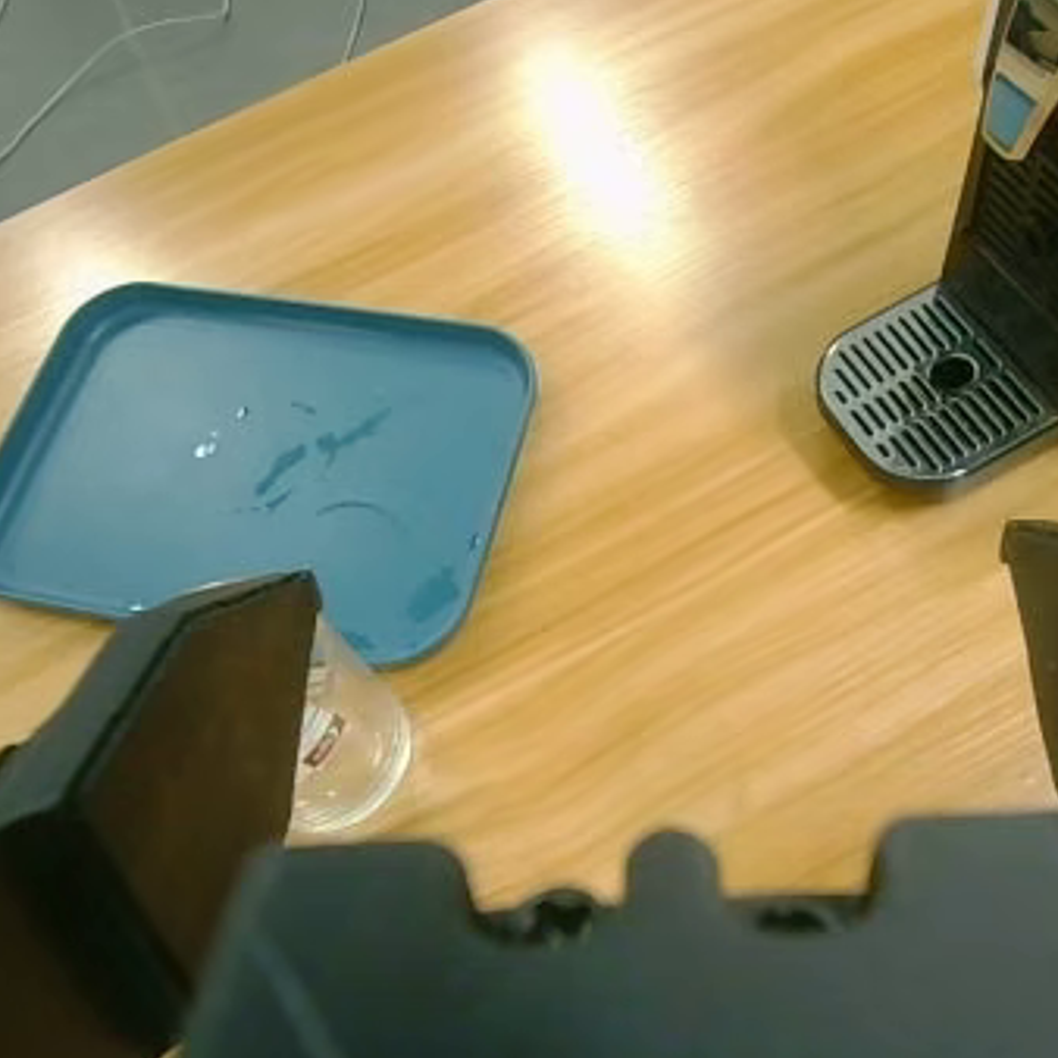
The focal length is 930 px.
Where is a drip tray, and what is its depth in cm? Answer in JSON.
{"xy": [924, 395], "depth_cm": 38.0}
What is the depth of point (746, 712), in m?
0.359
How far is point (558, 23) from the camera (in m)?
0.514
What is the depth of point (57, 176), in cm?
160.5
